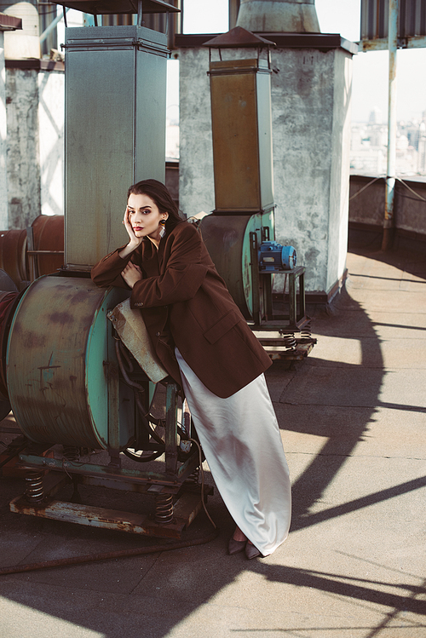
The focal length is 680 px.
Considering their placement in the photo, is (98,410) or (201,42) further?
(201,42)

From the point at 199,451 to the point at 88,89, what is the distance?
2.03 metres

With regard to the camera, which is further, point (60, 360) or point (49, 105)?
point (49, 105)

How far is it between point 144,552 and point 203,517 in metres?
0.49

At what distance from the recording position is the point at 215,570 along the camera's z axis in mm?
3225

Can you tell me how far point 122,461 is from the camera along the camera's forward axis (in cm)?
447

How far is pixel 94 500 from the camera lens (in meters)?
3.92

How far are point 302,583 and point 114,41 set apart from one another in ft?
9.28

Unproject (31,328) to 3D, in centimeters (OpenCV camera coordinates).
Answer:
(-88, 5, 331)

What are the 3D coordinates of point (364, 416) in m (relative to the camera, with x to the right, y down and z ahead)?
(1.17, 0.75, 5.22)

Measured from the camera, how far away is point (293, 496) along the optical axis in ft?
13.0

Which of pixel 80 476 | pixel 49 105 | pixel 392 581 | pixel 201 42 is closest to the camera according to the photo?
pixel 392 581

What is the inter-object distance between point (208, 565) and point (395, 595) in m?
0.87

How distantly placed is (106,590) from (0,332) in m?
1.40

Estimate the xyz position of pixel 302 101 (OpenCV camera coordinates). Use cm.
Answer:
(111, -268, 838)

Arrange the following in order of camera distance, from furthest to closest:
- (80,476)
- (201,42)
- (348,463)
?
(201,42)
(348,463)
(80,476)

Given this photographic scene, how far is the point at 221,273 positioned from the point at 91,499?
2602 mm

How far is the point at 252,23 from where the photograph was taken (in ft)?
27.9

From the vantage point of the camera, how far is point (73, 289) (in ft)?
11.1

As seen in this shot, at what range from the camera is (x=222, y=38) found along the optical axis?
6.62m

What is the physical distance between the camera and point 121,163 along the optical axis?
3576mm

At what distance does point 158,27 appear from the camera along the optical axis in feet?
47.9

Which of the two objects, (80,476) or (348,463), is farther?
(348,463)
